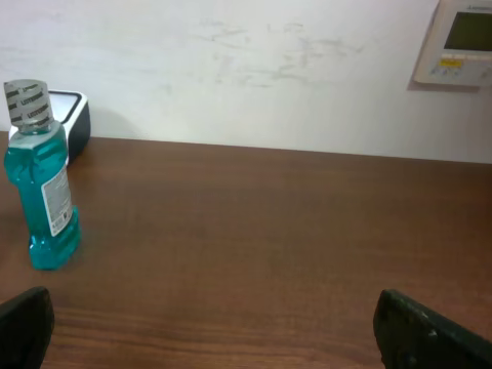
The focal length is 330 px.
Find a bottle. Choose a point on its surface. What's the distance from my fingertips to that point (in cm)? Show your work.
Where the fingertips would meet: pixel (211, 305), depth ≈ 9.5 cm
Bottle: pixel (36, 154), depth ≈ 27.2 cm
Forward = object depth − fingertip depth = 27.2 − 9.5 = 17.7 cm
Right of the fingertips ≈ -14.4 cm
Down from the fingertips ≈ -5.9 cm
Distance = √(forward² + right² + down²) = √(17.7² + (-14.4)² + (-5.9)²) = 23.6 cm
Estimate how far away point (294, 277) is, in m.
0.342
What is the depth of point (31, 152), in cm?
26.8
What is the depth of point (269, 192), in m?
0.492
